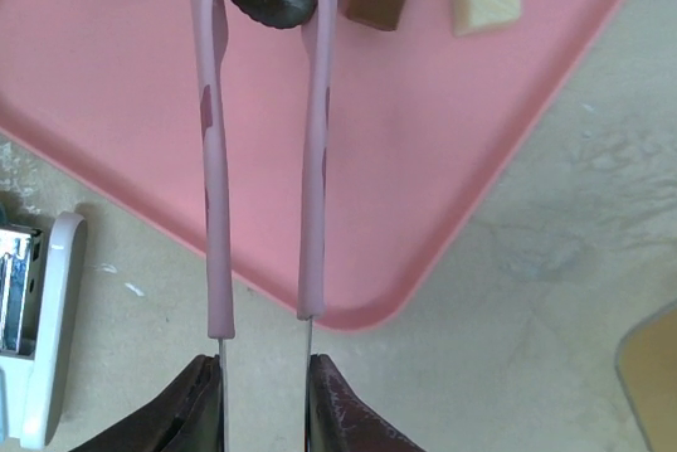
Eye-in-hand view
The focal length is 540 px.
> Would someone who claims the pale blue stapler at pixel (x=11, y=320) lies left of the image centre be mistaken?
no
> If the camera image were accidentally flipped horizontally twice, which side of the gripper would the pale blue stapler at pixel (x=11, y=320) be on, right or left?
left
